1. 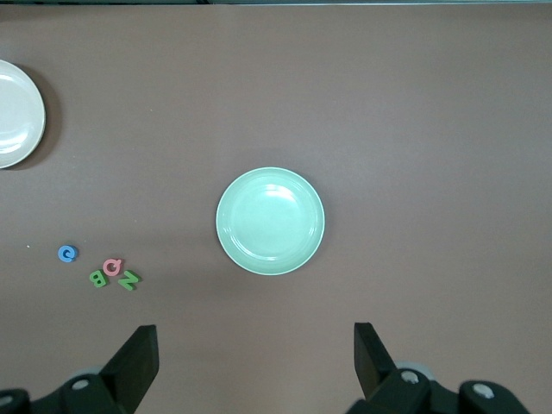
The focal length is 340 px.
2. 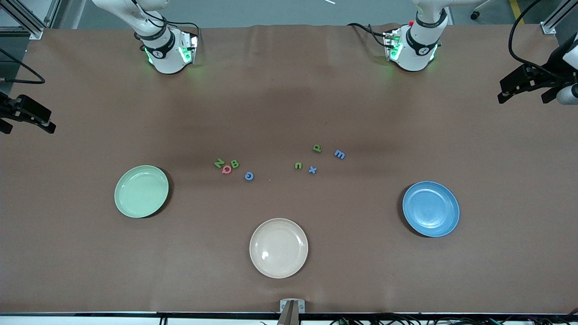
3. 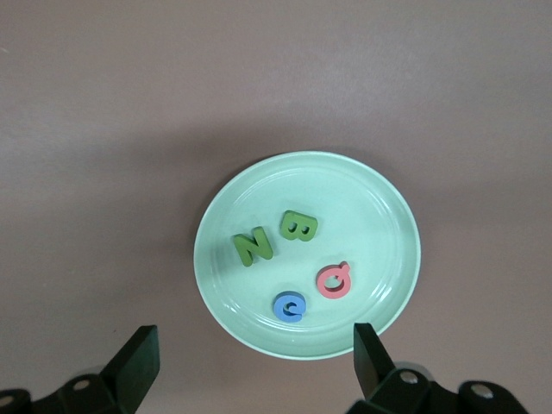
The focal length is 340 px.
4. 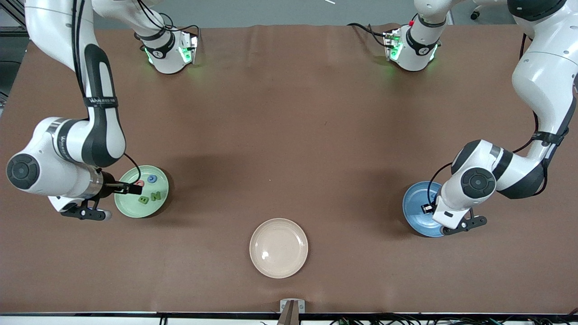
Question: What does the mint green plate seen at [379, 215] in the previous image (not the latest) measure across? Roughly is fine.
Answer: about 20cm

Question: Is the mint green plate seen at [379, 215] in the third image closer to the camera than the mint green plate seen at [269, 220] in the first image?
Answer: yes

